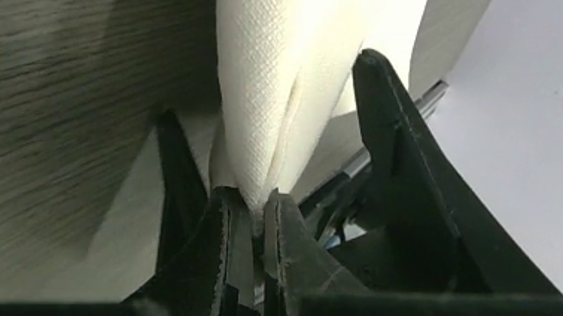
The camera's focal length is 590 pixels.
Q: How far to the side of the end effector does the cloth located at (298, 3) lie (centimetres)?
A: 1.0 to the right
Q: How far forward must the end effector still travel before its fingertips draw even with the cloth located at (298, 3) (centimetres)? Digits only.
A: 2.3
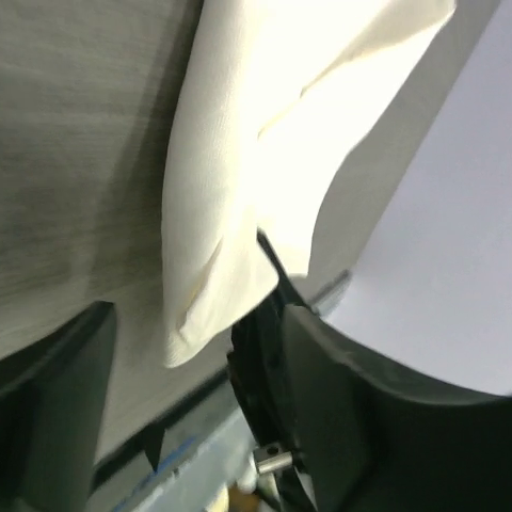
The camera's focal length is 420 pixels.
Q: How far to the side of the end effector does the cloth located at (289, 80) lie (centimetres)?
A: 4.5 to the right
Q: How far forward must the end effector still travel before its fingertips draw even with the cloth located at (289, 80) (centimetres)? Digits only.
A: 12.4
